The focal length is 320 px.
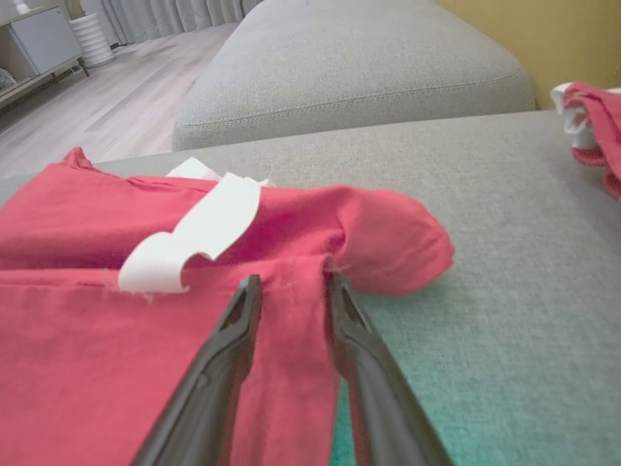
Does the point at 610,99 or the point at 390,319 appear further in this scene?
the point at 610,99

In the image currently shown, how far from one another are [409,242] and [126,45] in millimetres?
4187

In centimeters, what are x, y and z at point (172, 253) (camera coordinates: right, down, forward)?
(-5.2, 0.8, 11.7)

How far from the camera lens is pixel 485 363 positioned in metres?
0.120

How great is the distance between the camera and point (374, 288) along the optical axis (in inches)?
5.53

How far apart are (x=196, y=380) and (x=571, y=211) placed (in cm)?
20.2

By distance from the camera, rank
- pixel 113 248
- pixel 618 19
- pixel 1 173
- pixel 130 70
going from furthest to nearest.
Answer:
pixel 130 70 → pixel 1 173 → pixel 618 19 → pixel 113 248

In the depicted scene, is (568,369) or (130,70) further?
(130,70)

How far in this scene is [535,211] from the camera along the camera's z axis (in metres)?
0.179

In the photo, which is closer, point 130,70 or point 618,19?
point 618,19

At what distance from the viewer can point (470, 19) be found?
0.757m

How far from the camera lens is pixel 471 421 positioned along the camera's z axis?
106mm

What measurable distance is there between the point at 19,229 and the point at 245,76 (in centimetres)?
46.0

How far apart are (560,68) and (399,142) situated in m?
0.350

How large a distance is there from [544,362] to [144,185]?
0.209 m

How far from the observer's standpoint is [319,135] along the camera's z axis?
0.300 meters

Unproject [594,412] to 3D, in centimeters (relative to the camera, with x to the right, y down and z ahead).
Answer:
(9.6, 6.0, 10.4)

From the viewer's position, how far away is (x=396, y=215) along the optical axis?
5.32 inches

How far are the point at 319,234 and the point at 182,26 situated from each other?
3.959m

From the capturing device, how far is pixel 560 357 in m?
0.119

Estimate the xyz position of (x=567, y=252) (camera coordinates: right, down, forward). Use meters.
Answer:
(0.122, 0.009, 0.155)

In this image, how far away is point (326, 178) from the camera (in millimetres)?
228

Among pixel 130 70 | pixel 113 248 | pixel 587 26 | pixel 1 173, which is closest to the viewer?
pixel 113 248
